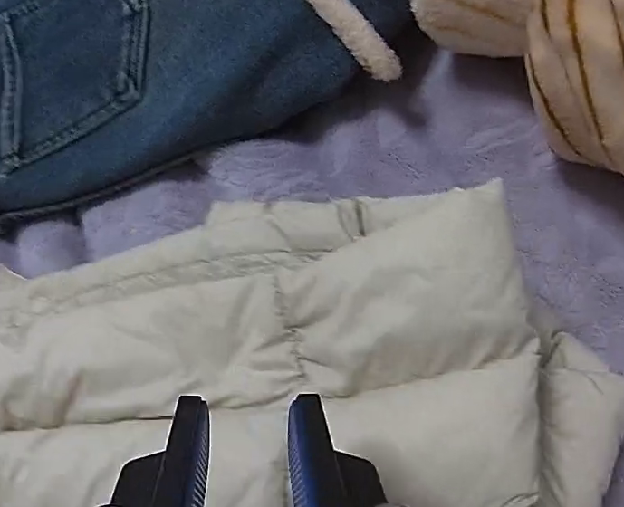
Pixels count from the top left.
<question>Distance to pixel (x=484, y=82) exceeds distance to pixel (x=568, y=487) by how much?
A) 22.3 cm B) 11.5 cm</question>
<answer>B</answer>
<question>Tell me how far into the scene pixel (x=352, y=485) sits, measured from the camera.
A) 9.2 cm B) 4.8 cm</question>
<answer>A</answer>
<question>Determine whether pixel (x=288, y=102) is positioned farther from the camera than pixel (x=41, y=29).
A) No B) Yes</question>
<answer>A</answer>
<question>Which is further off, pixel (x=55, y=241) or pixel (x=329, y=138)?
A) pixel (x=55, y=241) B) pixel (x=329, y=138)</question>
<answer>A</answer>
<question>Using depth, how far is pixel (x=568, y=487) from pixel (x=352, y=485)?
A) 7.2 cm B) 24.1 cm C) 10.7 cm D) 16.1 cm</question>
<answer>C</answer>
